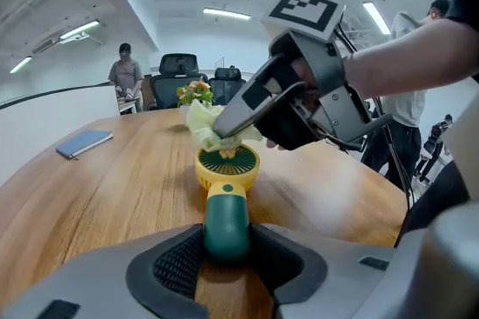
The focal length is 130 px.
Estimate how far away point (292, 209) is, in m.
0.139
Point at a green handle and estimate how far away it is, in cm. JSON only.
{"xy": [226, 229], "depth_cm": 9.1}
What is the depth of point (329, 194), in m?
0.158
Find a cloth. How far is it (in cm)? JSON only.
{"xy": [201, 118], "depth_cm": 15.9}
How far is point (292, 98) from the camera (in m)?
0.117
